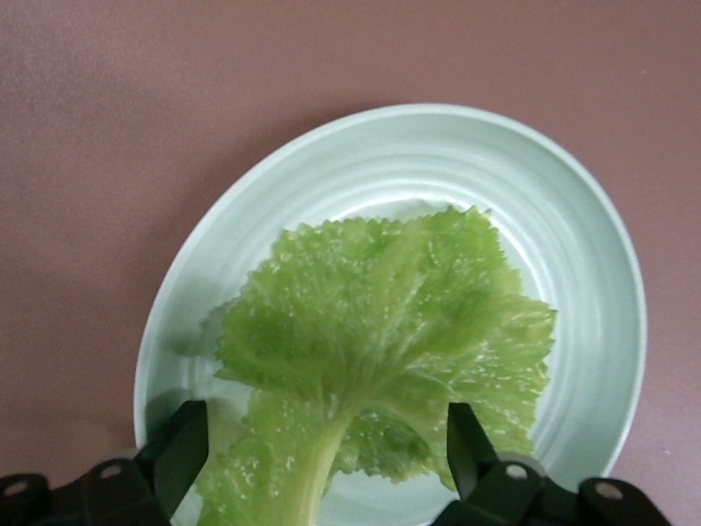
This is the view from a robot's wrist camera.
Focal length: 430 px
what depth is pixel [415, 38] at
Use cm.
=> roughly 16.0 cm
I'd like the distance from the camera to pixel [37, 35]. Use cm.
=> roughly 12.8 cm
From the camera's point of view, is pixel [360, 283] more than 20 cm away?
=> no
distance from pixel [184, 408] to pixel [360, 283] (cm)?
=> roughly 7.3 cm
i need the depth for pixel [157, 103]
Use cm.
=> roughly 13.9 cm
How far apart, point to point, are pixel [52, 350] and pixel [500, 126] (cm)?
=> roughly 16.9 cm
